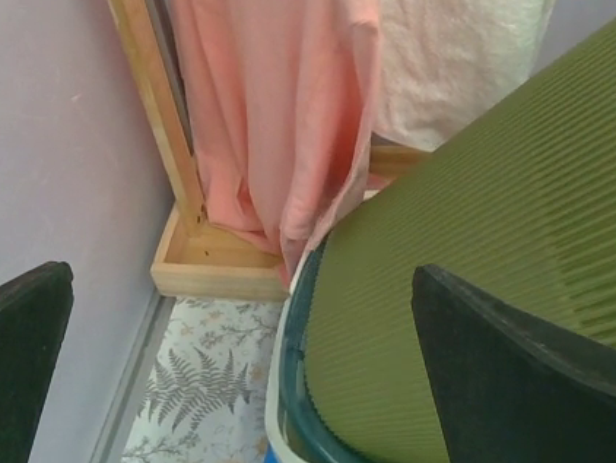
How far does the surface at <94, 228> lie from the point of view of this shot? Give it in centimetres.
59.8
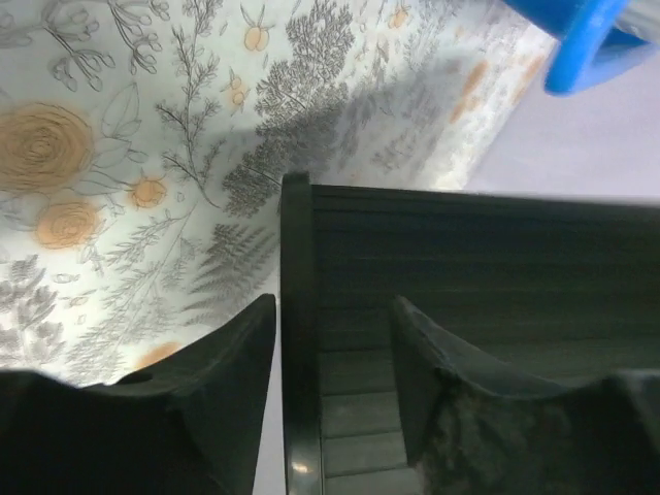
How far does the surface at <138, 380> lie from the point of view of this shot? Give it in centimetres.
7.2
